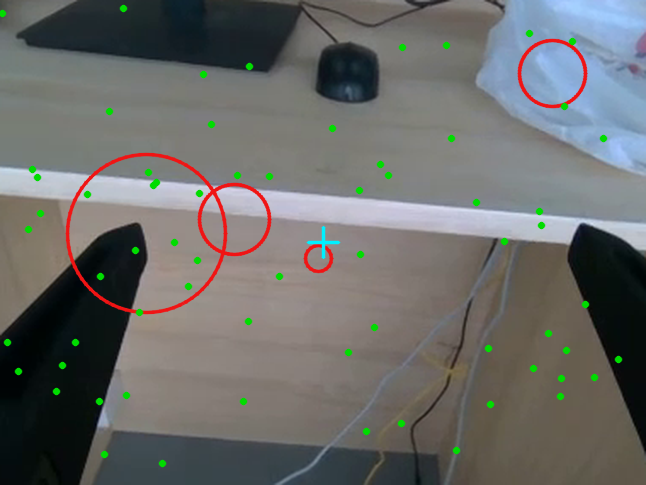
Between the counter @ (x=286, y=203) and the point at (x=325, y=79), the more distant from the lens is the point at (x=325, y=79).
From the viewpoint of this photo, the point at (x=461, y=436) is 1.086 m away.
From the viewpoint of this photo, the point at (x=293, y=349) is 1.092 m away.
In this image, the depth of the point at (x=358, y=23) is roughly 0.645 m.
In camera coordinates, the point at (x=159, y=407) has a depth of 1.240 m.
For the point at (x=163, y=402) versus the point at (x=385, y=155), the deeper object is the point at (x=163, y=402).
